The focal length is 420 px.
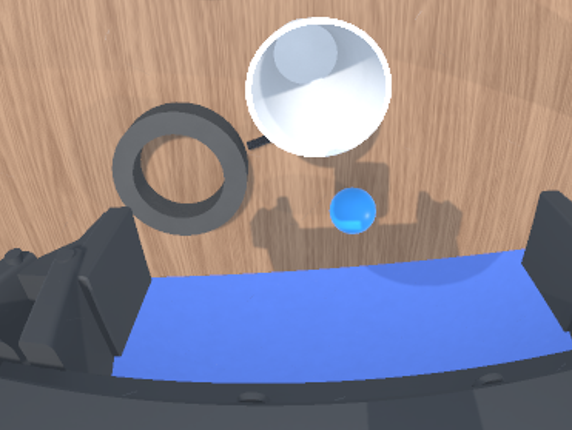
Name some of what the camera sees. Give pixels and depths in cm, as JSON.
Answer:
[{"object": "ball", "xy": [352, 210], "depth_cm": 33.6}, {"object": "cup", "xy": [318, 87], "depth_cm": 30.2}]

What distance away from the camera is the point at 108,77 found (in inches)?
11.98

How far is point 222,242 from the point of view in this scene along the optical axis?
0.39 m

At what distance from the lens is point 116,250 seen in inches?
3.58

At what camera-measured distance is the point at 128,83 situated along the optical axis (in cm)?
30.8

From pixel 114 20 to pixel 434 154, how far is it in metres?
0.29

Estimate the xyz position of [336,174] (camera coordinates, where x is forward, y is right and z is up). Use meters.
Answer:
(0.359, 0.044, 0.035)

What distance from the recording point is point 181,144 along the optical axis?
339 millimetres

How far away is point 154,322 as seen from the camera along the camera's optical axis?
1679 millimetres

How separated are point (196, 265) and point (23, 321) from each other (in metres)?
0.33

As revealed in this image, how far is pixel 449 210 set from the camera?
1.255 feet

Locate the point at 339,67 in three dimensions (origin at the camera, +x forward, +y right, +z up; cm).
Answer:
(29.1, 3.9, 10.8)

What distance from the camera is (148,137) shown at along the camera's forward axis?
1.014 feet
